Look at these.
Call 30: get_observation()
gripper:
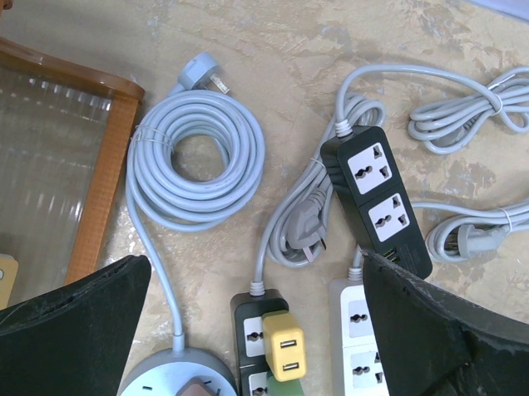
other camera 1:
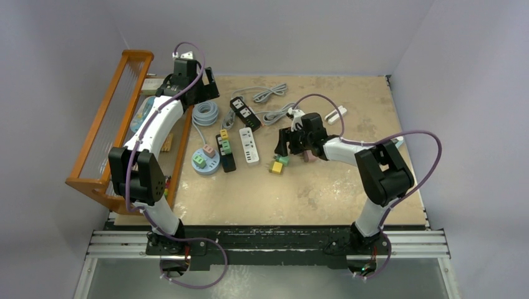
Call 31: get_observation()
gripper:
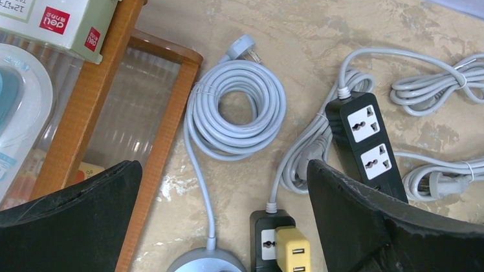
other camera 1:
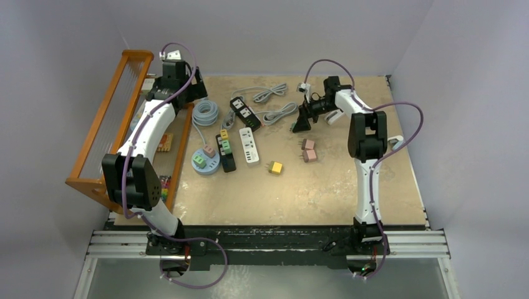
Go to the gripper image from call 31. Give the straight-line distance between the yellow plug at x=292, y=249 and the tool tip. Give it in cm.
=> 17.5 cm
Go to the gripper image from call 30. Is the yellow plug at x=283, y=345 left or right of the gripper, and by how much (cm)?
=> right: 1.6 cm
